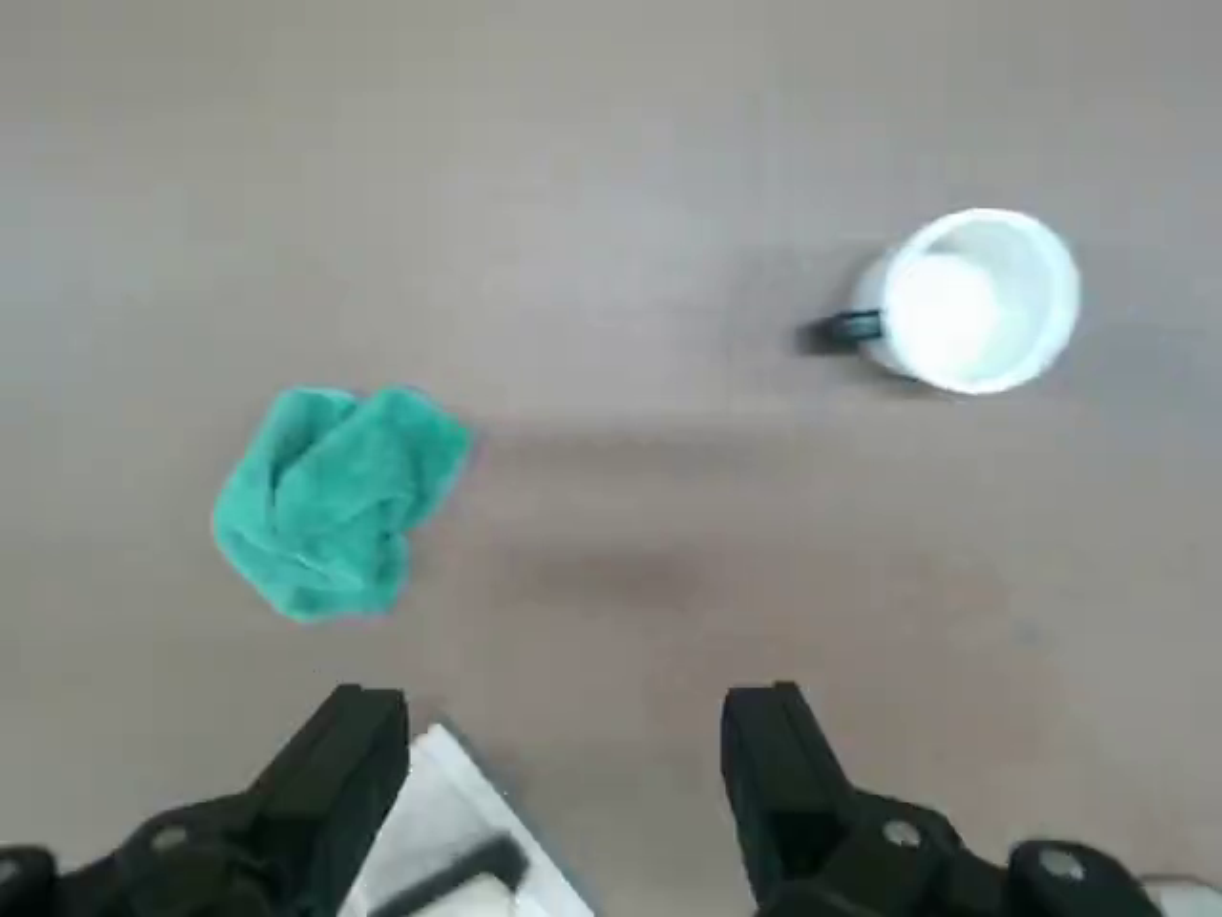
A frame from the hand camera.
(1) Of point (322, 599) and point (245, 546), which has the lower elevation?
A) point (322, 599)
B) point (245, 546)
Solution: A)
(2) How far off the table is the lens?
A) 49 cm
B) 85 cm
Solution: A)
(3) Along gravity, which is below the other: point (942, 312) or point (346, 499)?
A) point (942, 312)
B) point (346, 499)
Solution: A)
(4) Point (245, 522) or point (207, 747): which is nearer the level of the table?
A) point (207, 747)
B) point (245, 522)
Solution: A)
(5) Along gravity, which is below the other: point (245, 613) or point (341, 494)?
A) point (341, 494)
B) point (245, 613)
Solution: B)
